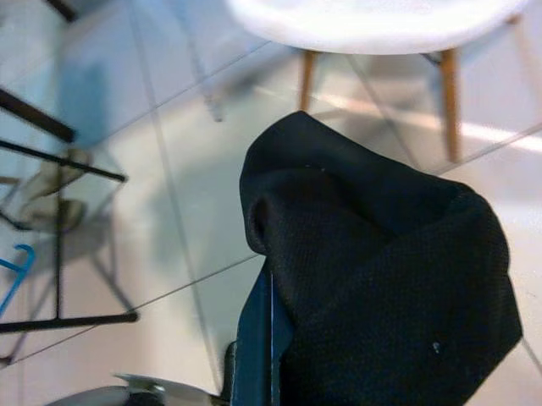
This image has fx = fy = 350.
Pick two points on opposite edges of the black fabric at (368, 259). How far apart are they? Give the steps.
Real size: about 5.4 cm
Endpoints: (274, 276), (504, 236)
Apparent size = sqrt((504 - 274)^2 + (276 - 236)^2) = 233 px
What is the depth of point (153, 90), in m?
1.151
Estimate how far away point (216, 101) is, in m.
1.036
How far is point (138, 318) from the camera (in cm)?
91.1
